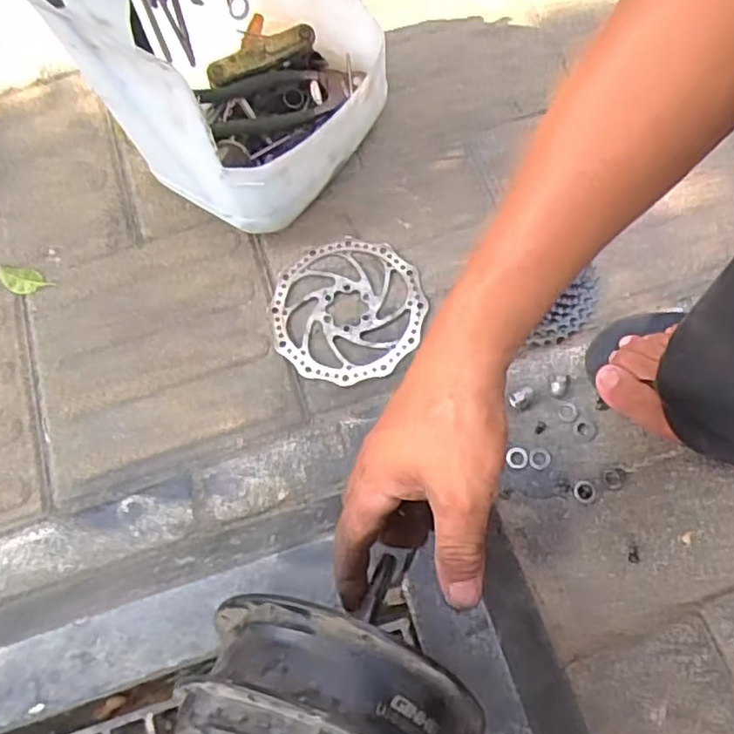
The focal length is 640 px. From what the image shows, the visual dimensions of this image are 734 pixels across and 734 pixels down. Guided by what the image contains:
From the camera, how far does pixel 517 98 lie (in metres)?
0.683

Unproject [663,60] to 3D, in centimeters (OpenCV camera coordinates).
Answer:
(13.0, -13.4, 27.7)

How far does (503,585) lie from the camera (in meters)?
0.516

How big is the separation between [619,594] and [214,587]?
1.094 feet

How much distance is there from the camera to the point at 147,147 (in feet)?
1.894

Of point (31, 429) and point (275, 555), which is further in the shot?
point (31, 429)

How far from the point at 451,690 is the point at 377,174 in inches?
20.18

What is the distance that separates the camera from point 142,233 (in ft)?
2.186

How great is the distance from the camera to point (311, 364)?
0.606 meters

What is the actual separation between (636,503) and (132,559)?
442 millimetres

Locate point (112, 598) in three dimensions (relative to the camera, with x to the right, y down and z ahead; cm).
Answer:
(-20.5, 18.7, 52.0)

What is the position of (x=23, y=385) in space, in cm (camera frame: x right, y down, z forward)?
(-33.0, 1.8, 62.1)

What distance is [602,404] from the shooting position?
22.68 inches

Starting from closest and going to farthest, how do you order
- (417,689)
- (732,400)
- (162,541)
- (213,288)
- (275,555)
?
(417,689) < (732,400) < (275,555) < (162,541) < (213,288)

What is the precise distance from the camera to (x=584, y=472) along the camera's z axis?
1.840 ft

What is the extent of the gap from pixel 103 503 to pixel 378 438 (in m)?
0.350

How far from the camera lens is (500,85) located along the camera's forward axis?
27.04 inches

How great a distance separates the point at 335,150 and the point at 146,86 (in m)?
0.178

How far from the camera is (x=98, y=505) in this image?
582mm

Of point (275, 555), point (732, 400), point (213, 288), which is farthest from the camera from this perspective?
point (213, 288)

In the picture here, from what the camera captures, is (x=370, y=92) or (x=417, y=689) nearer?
(x=417, y=689)

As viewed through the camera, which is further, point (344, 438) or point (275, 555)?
point (344, 438)

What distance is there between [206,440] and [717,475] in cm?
45.8
